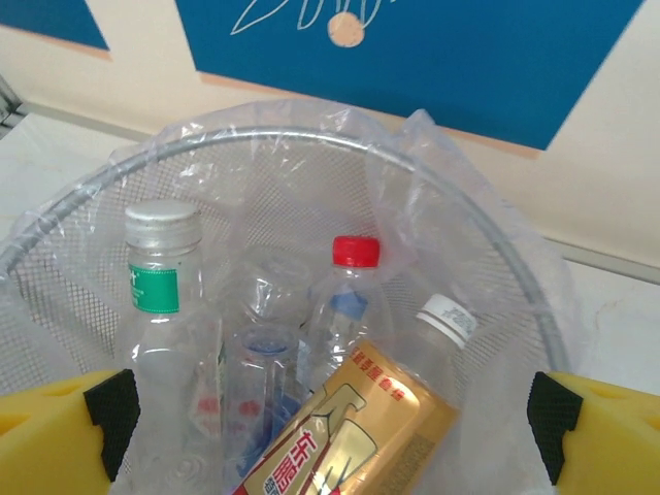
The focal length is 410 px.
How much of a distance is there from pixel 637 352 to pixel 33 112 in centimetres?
90.5

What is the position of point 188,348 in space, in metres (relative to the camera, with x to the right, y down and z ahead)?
(-0.079, 0.057, 0.229)

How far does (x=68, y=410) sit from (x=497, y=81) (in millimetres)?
420

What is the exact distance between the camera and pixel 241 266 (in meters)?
0.292

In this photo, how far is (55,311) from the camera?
0.225 metres

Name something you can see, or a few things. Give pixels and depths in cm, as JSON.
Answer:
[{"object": "red cap", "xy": [356, 252], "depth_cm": 26.2}, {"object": "gold-brown label", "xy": [397, 413], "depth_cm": 19.2}]

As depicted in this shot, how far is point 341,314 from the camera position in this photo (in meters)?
0.274

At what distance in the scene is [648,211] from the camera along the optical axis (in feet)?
1.476

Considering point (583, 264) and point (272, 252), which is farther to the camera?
point (583, 264)

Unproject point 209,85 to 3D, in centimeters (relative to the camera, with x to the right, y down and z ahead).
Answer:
(-14.9, -20.5, 50.9)

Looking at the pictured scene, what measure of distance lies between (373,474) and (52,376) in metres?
0.173

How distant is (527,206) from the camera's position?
1.656ft

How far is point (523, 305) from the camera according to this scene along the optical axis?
0.559 ft

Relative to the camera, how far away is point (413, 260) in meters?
0.199

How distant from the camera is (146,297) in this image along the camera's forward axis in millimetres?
222

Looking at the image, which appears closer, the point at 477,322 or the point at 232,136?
the point at 477,322

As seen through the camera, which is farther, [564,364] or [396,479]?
[396,479]

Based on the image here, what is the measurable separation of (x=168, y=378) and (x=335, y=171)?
0.149 m
